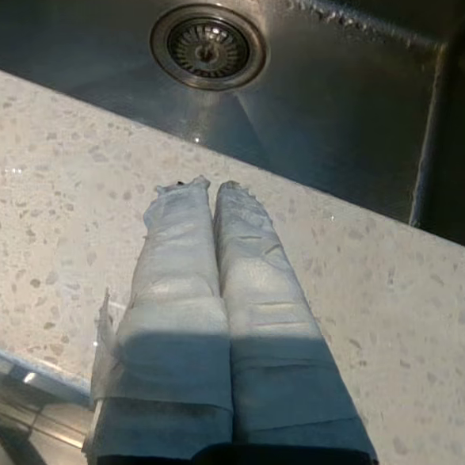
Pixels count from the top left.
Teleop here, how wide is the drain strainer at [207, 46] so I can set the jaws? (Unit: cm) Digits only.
11.7

